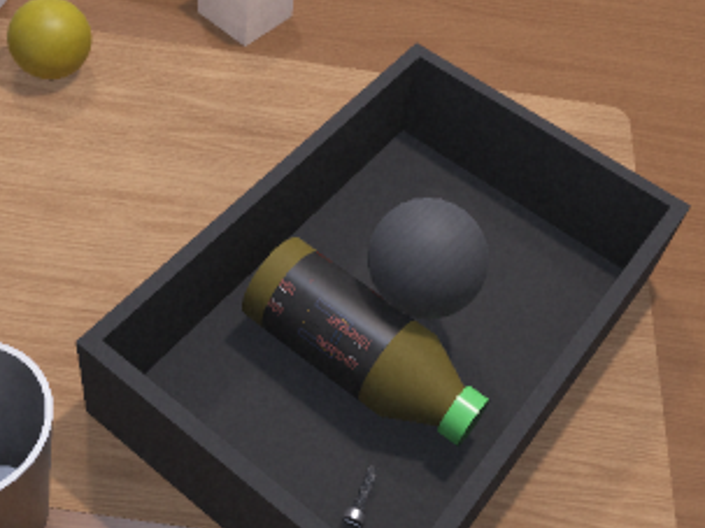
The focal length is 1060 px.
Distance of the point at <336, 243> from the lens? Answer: 26.7 inches
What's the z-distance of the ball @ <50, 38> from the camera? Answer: 27.1 inches
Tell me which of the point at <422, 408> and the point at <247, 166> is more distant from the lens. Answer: the point at <247, 166>
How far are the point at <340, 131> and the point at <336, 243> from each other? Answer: 3.0 inches
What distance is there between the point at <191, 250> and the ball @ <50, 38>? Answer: 8.5 inches
